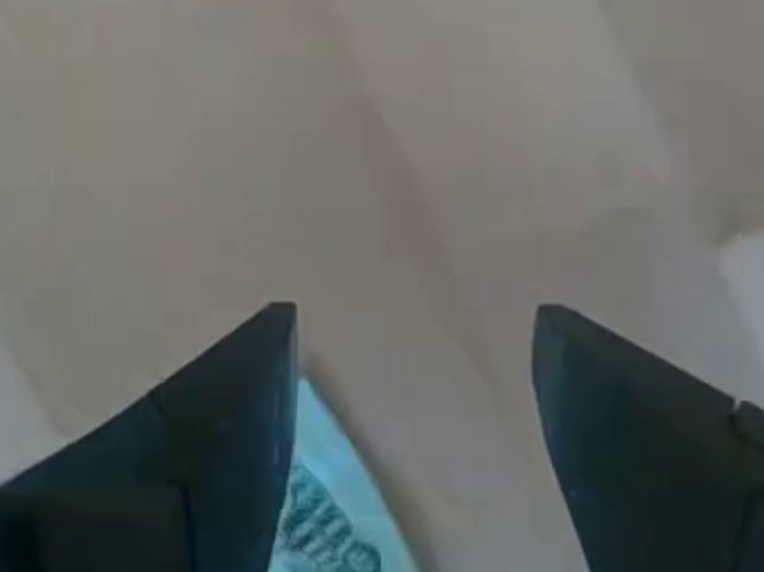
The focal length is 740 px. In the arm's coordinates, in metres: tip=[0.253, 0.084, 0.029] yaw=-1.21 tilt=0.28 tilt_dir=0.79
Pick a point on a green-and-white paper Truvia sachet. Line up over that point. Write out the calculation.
Green-and-white paper Truvia sachet: pixel (341, 564)
Spot straight below the gripper: (417, 276)
Offset right in the image ≈ -0.015 m
Offset up in the image ≈ -0.064 m
Image right, in the arm's axes = (cos(yaw), sin(yaw)) = (cos(-1.21), sin(-1.21)) = (0.353, -0.936)
Image up, in the arm's axes = (-sin(yaw), cos(yaw)) = (0.936, 0.353)
Move = offset right × image right + offset up × image up = -0.015 × (0.353, -0.936) + (-0.064) × (0.936, 0.353) = (-0.065, -0.009) m
Target = tip + move = (0.253, 0.084) + (-0.065, -0.009) = (0.188, 0.075) m
Length of the move = √((-0.065)² + (-0.009)²) = 0.066 m
Already lined up (within 0.02 m)? 0.066 ≥ 0.02, so no
